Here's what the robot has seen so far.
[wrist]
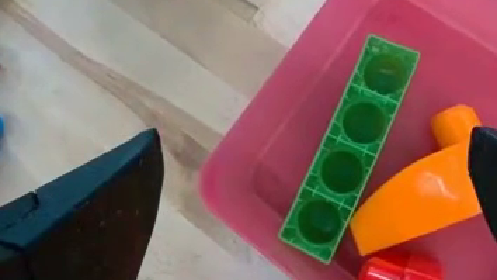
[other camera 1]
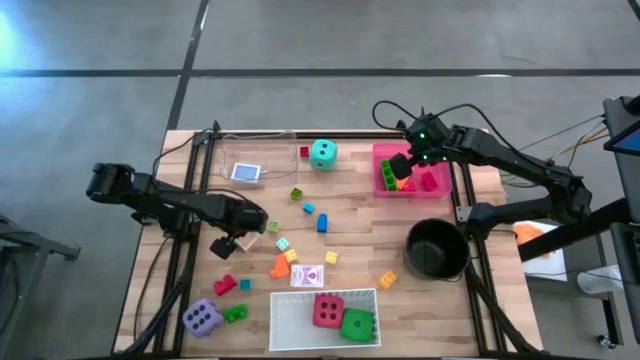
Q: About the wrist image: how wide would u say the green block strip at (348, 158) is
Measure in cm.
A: 3
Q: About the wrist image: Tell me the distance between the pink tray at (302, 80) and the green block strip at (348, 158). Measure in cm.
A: 7
